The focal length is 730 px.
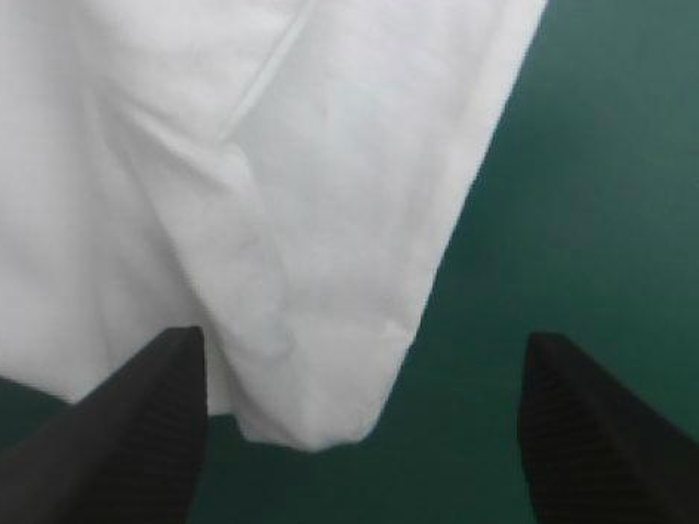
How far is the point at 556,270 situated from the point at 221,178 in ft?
0.241

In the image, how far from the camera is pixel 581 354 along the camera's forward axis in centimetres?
11.1

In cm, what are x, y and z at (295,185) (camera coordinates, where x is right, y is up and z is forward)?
(-1.1, 1.5, 14.7)

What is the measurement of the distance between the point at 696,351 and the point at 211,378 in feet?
0.347

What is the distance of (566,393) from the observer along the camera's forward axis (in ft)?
0.332

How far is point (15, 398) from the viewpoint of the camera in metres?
0.173

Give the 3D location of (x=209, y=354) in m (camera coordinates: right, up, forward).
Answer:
(-0.028, -0.019, 0.152)

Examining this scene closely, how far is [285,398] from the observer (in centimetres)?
15.6

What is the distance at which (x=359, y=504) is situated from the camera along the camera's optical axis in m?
0.181

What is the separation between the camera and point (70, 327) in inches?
6.30

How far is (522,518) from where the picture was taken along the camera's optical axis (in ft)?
0.598

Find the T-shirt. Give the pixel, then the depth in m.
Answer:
(314, 375), 0.159 m

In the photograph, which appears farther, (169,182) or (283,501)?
(283,501)

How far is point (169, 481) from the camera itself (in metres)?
0.107

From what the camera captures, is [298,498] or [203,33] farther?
[298,498]

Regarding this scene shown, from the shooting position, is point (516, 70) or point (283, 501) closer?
point (516, 70)

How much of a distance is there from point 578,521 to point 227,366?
0.249 feet

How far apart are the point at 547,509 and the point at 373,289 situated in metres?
0.059
